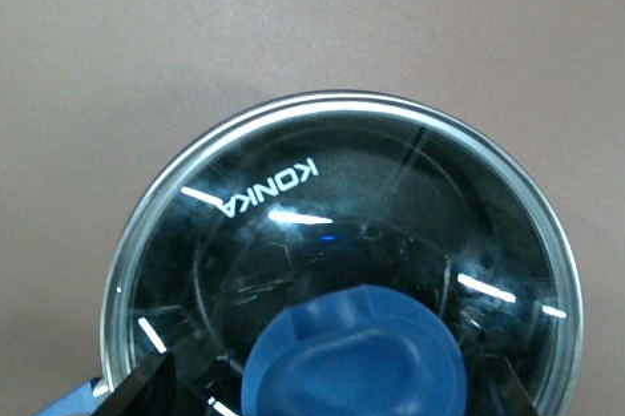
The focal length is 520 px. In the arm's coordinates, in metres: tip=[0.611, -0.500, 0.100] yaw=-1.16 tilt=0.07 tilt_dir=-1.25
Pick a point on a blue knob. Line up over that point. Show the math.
Blue knob: pixel (357, 383)
Where the gripper would land: (329, 365)
Error right in the picture ≈ 0.007 m
Error up in the picture ≈ 0.009 m (measured in the arm's xy plane; from this camera angle, the point appears below the landing spot)
Picture right, in the arm's axes = (cos(yaw), sin(yaw)) = (cos(-1.16), sin(-1.16)) = (0.399, -0.917)
Picture up, in the arm's axes = (-sin(yaw), cos(yaw)) = (0.917, 0.399)
Move = error right × picture right + error up × picture up = 0.007 × (0.399, -0.917) + 0.009 × (0.917, 0.399) = (0.011, -0.003) m
New position = tip + move = (0.611, -0.500) + (0.011, -0.003) = (0.622, -0.503) m
Length of the move = √(0.011² + (-0.003)²) = 0.011 m
Lined up to begin with (within 0.02 m)? 0.011 < 0.02, so yes
